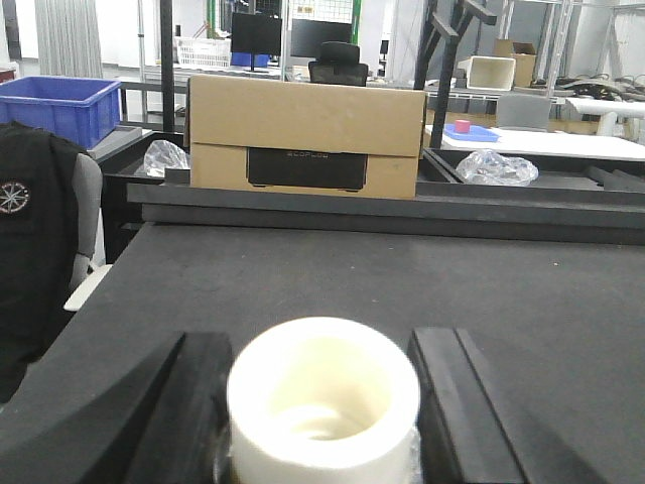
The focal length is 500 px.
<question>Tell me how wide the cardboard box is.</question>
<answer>~21.1 cm</answer>
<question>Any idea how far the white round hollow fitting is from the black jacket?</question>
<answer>~108.9 cm</answer>
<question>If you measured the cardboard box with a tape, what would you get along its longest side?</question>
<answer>~45.4 cm</answer>
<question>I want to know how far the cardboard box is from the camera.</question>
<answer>~95.5 cm</answer>
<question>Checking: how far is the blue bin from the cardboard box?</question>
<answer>~81.0 cm</answer>
